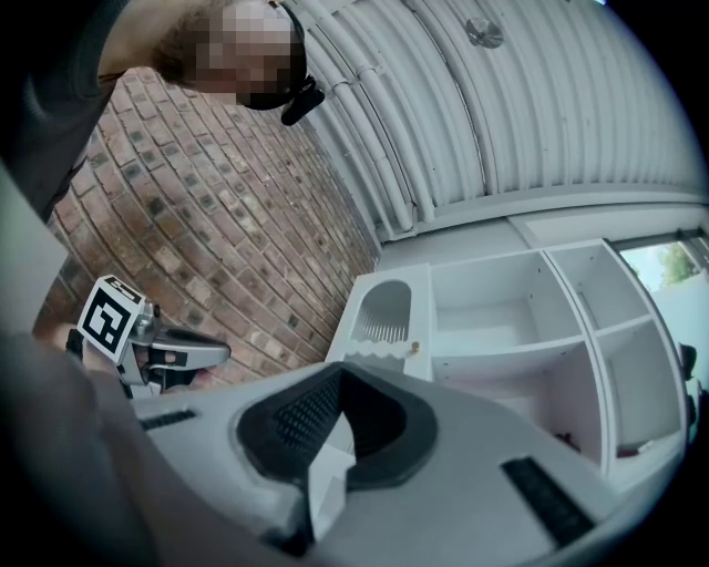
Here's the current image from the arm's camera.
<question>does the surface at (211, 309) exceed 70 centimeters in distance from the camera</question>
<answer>No.</answer>
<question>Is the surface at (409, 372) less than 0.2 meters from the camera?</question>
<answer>No.</answer>
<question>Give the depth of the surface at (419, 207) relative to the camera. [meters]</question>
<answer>Approx. 0.946 meters.</answer>
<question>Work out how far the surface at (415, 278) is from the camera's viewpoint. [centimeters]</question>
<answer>Approx. 53.7 centimeters.</answer>
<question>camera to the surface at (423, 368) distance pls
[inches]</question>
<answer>Approx. 13.3 inches.</answer>
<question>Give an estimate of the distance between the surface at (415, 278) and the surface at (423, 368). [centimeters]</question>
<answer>Approx. 29.4 centimeters.</answer>
